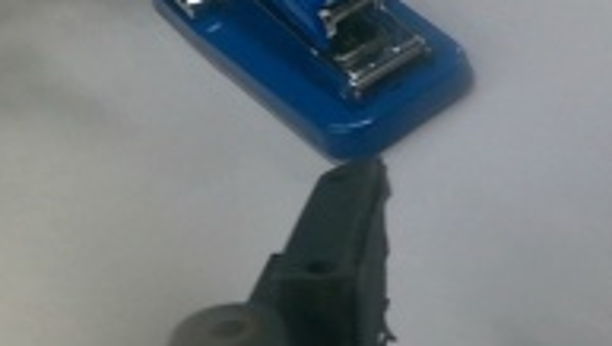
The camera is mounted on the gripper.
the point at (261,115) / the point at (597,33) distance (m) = 0.104
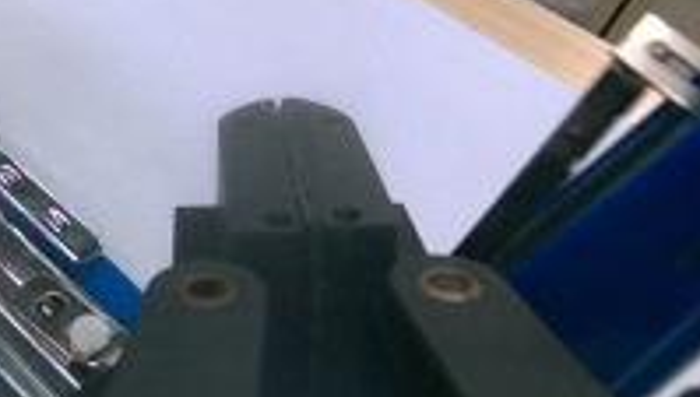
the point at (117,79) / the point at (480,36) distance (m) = 0.158
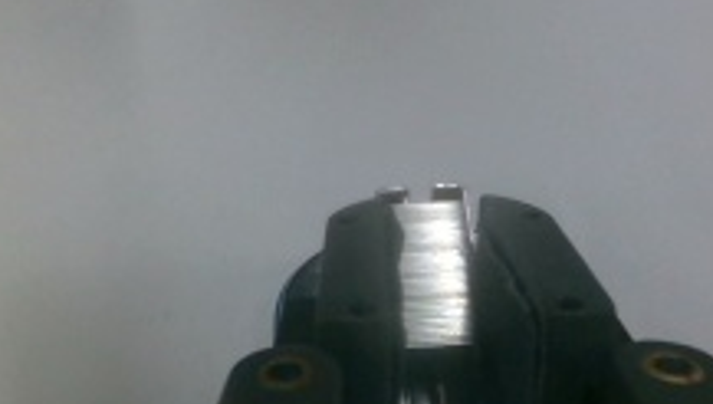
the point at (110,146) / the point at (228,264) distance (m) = 0.046
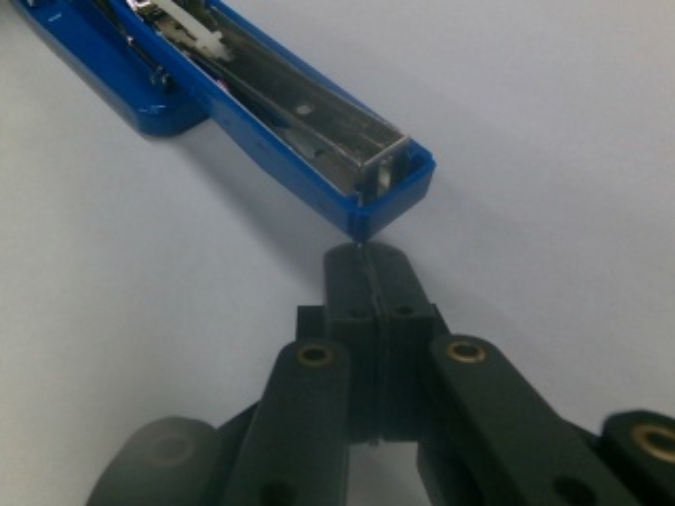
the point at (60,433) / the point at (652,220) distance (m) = 0.169
